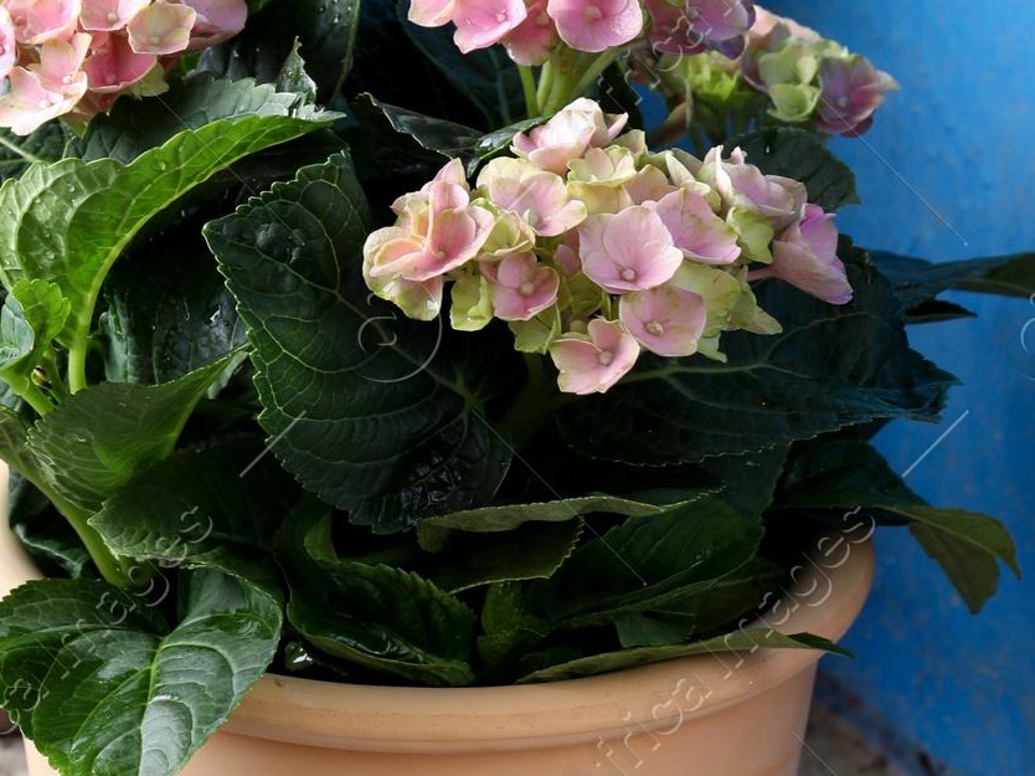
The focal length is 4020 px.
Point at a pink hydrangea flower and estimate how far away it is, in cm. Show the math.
Location: (602, 250)
Edge pixels: (370, 243), (834, 250)
Span in pixels = sqrt((834 - 370)^2 + (250 - 243)^2) = 464 px
Actual span: about 11.8 cm
Distance from the camera = focal length * actual span / span in pixels = 4020 * 11.8 / 464 = 102.2 cm
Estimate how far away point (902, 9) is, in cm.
129.1
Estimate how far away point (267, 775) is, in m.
1.066
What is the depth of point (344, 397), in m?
1.035
